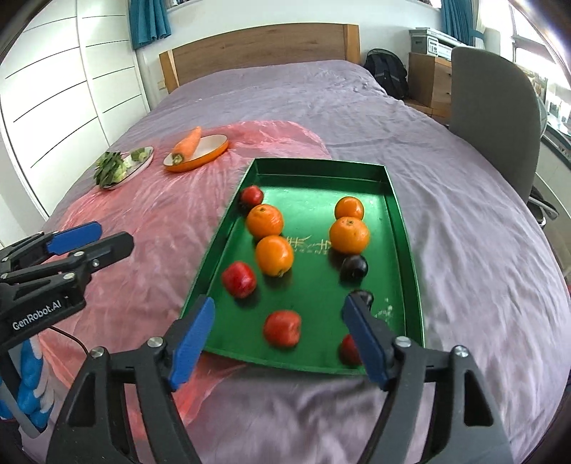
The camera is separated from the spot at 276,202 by 31.7cm.
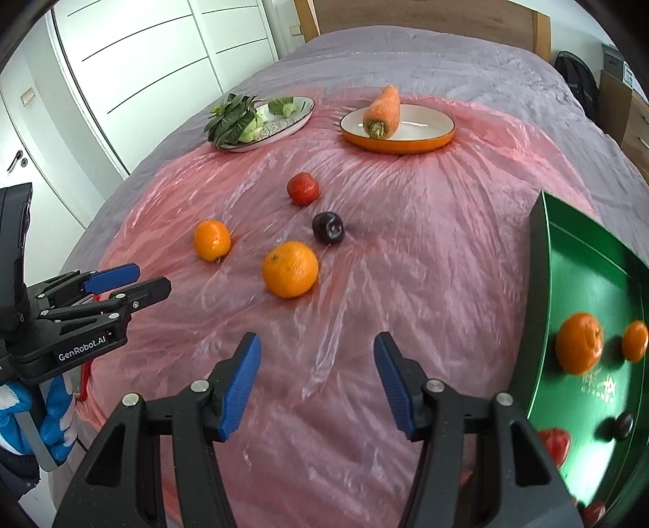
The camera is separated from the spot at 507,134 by 23.5cm.
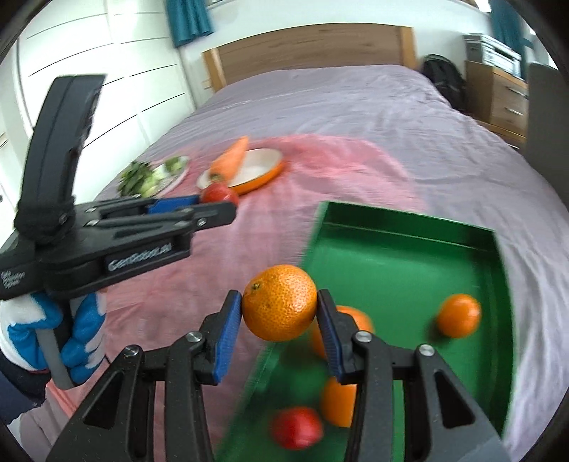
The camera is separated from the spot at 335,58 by 106.3cm.
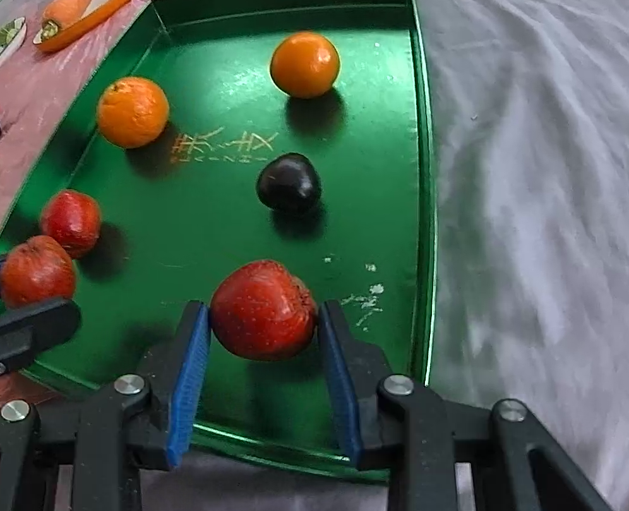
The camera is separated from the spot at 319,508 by 11.7cm.
